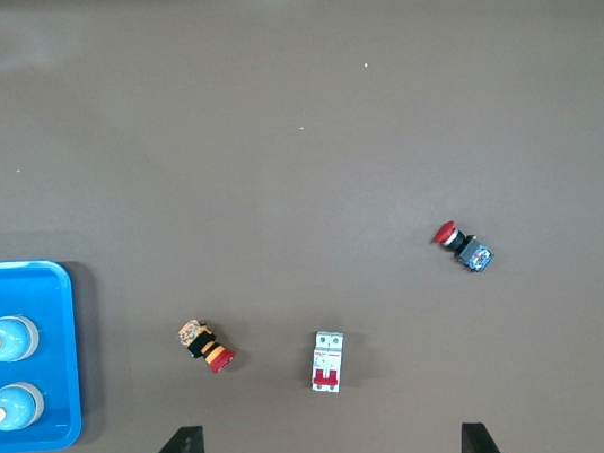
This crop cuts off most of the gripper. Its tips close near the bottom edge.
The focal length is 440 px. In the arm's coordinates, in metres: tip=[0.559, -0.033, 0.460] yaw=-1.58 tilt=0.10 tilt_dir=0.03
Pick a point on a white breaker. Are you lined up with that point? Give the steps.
White breaker: at (330, 341)
Spot straight below the gripper: (352, 309)
Offset right in the picture ≈ -0.029 m
Offset up in the picture ≈ -0.039 m
Picture right, in the arm's axes = (cos(yaw), sin(yaw)) = (cos(-1.58), sin(-1.58)) = (-0.009, -1.000)
Picture up, in the arm's axes = (-sin(yaw), cos(yaw)) = (1.000, -0.009)
Move = offset right × picture right + offset up × picture up = -0.029 × (-0.009, -1.000) + (-0.039) × (1.000, -0.009) = (-0.039, 0.029) m
New position = tip + move = (0.559, -0.033) + (-0.039, 0.029) = (0.520, -0.004) m
Length of the move = √((-0.039)² + 0.029²) = 0.049 m
Lined up (within 0.02 m)? 0.049 ≥ 0.02, so no
